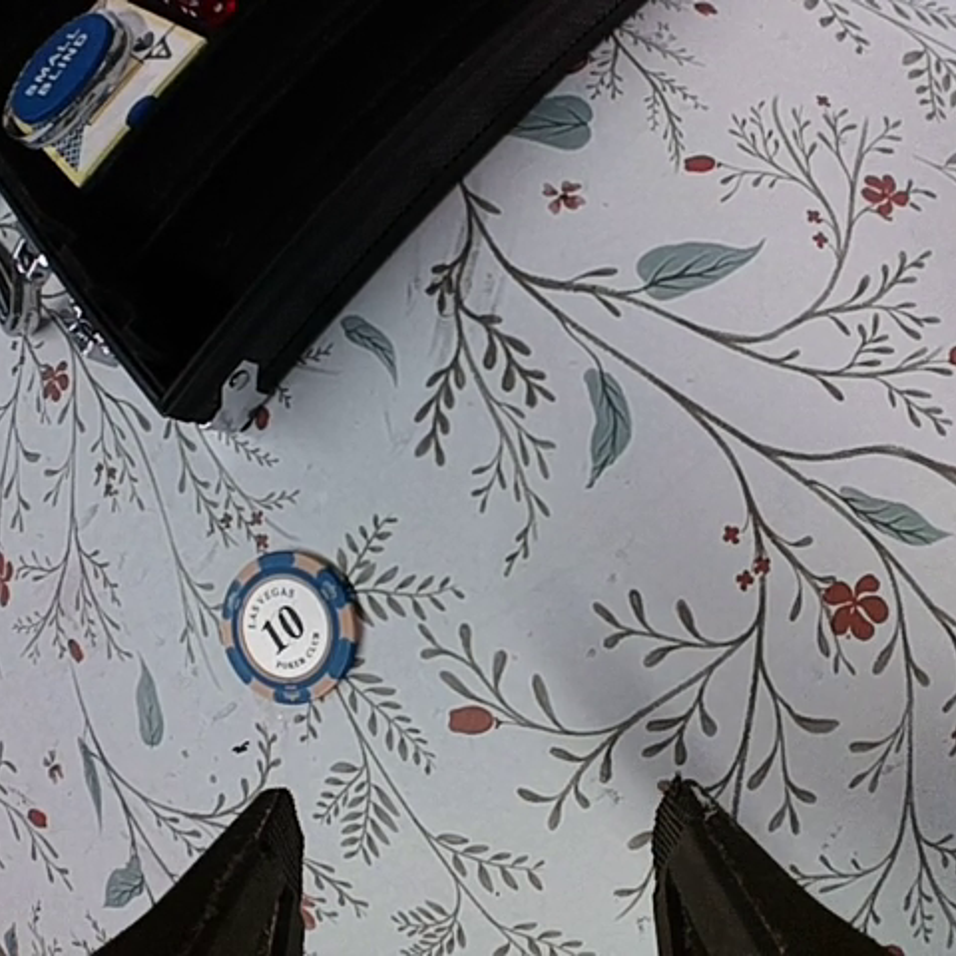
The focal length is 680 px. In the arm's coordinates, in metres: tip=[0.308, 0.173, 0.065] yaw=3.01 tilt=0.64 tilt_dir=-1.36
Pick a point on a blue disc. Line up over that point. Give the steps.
Blue disc: pixel (60, 70)
Spot straight below the gripper: (539, 736)
Error right in the picture ~ -0.151 m
Error up in the picture ~ 0.210 m
Picture right, in the arm's axes = (cos(yaw), sin(yaw)) = (cos(3.01), sin(3.01)) = (-0.991, 0.131)
Picture up, in the arm's axes = (-sin(yaw), cos(yaw)) = (-0.131, -0.991)
Move = error right * picture right + error up * picture up = -0.151 * (-0.991, 0.131) + 0.210 * (-0.131, -0.991) = (0.122, -0.228) m
New position = tip + move = (0.308, 0.173) + (0.122, -0.228) = (0.430, -0.055) m
Length of the move = sqrt(0.122**2 + (-0.228)**2) = 0.259 m
Lined up to begin with (within 0.02 m)? 0.259 >= 0.02, so no
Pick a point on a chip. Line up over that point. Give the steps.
Chip: pixel (291, 618)
Spot straight below the gripper: (539, 736)
Error right in the picture ~ -0.062 m
Error up in the picture ~ 0.028 m
Picture right, in the arm's axes = (cos(yaw), sin(yaw)) = (cos(3.01), sin(3.01)) = (-0.991, 0.131)
Picture up, in the arm's axes = (-sin(yaw), cos(yaw)) = (-0.131, -0.991)
Move = error right * picture right + error up * picture up = -0.062 * (-0.991, 0.131) + 0.028 * (-0.131, -0.991) = (0.058, -0.036) m
New position = tip + move = (0.308, 0.173) + (0.058, -0.036) = (0.366, 0.137) m
Length of the move = sqrt(0.058**2 + (-0.036)**2) = 0.068 m
Lined up to begin with (within 0.02 m)? 0.068 >= 0.02, so no
